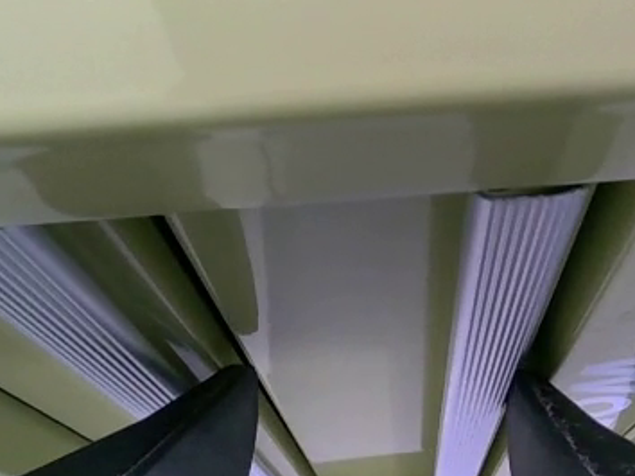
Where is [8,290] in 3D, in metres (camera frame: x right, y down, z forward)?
(-0.038, 0.007, 0.092)

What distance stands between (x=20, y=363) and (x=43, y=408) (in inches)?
1.14

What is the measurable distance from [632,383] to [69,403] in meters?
0.12

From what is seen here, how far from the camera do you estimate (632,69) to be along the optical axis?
60 mm

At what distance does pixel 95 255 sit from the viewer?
0.09 metres

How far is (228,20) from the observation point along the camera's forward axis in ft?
0.22

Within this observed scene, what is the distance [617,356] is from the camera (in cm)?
11.8

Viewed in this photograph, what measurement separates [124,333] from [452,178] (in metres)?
0.06

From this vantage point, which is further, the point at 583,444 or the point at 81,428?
the point at 81,428

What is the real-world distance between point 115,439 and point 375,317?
1.76 inches

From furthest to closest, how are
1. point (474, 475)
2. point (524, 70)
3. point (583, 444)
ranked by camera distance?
point (474, 475) > point (583, 444) > point (524, 70)

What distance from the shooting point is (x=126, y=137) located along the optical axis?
0.07 meters

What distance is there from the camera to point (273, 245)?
97 mm

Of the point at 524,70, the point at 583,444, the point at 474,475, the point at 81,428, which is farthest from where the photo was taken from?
the point at 474,475

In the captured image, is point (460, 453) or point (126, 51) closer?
point (126, 51)

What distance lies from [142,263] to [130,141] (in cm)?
3.2

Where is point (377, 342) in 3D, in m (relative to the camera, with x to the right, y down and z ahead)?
(0.011, 0.019, 0.129)

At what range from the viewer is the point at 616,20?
0.06 m

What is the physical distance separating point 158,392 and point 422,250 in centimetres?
5.9

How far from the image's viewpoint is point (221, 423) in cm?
12.3

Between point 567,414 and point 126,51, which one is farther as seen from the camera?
point 567,414

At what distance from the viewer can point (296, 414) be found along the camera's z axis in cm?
16.7

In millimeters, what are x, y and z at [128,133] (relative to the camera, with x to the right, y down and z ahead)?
(-16, -9, 65)
